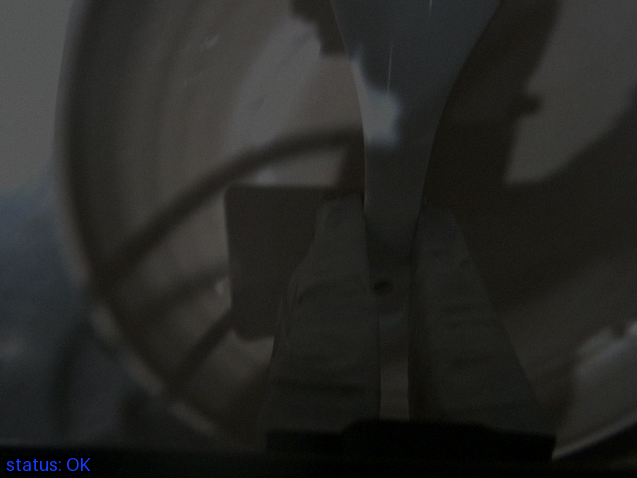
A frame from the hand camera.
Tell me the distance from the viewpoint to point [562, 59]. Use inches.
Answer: 4.5
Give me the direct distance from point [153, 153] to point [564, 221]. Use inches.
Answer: 5.1
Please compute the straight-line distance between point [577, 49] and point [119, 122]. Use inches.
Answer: 5.1
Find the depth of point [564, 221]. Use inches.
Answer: 5.3
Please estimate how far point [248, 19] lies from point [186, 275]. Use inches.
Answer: 3.1
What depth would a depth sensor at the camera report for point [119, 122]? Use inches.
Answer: 4.9
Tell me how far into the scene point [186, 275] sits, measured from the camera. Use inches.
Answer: 5.5
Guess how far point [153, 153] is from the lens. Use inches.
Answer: 5.1
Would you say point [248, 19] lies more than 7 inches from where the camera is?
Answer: no
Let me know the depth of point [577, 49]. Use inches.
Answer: 4.5
